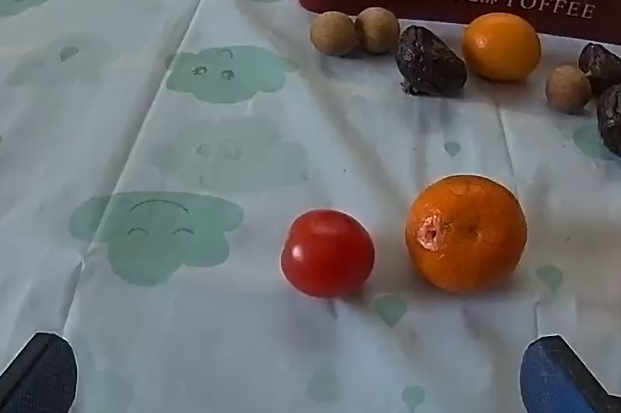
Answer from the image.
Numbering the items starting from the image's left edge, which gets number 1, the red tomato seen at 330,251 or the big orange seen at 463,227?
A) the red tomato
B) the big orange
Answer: A)
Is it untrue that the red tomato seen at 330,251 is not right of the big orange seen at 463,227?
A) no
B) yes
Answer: A)
